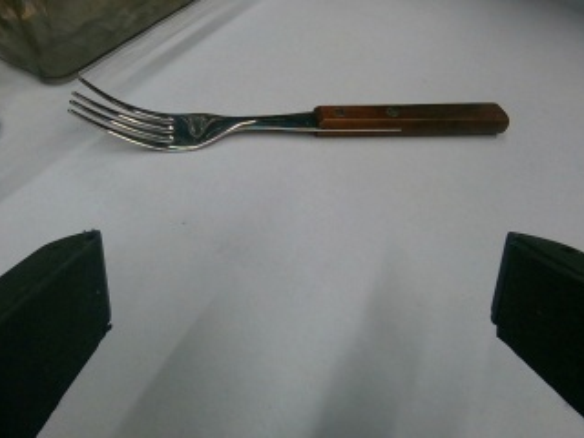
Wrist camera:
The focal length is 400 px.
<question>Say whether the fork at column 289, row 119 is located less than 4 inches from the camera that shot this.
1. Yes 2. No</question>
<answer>2</answer>
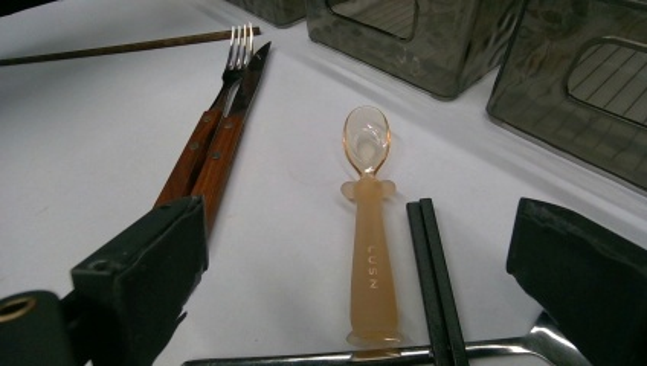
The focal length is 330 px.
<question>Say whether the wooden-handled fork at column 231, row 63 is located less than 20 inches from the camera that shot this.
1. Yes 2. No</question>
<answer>1</answer>
